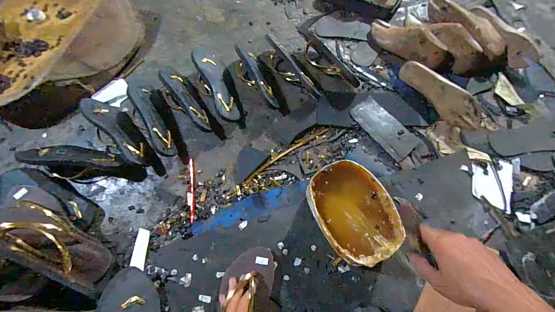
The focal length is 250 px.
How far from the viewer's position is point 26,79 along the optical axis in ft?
2.098

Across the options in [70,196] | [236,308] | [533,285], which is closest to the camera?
[236,308]

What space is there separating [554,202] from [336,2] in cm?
76.8

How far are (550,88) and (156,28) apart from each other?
45.06 inches

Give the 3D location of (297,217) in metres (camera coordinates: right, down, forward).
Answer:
(0.044, 0.137, 0.554)

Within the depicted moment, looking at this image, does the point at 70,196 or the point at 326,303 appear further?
the point at 70,196

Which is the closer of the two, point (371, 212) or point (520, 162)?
point (371, 212)

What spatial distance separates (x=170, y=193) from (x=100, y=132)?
0.234 metres

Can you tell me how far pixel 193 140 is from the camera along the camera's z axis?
643mm

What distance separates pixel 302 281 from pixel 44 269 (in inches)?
18.41

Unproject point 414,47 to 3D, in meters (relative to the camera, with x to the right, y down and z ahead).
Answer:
(0.368, -0.292, 0.676)

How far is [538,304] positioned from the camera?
263 mm

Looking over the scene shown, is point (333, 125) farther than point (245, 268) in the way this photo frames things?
Yes

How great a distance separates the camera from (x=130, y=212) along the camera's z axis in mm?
582

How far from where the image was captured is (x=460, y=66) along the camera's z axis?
2.134 ft

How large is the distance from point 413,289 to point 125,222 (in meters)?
0.618

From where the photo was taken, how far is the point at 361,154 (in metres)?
0.617

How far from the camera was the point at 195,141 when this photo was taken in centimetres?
64.3

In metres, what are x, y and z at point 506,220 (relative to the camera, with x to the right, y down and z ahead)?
(0.486, 0.138, 0.535)

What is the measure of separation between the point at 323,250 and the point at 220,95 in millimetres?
437

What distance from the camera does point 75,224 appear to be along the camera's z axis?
0.541m

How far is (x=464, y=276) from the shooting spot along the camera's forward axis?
0.306 meters

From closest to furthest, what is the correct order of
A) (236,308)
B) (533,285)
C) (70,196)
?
1. (236,308)
2. (533,285)
3. (70,196)
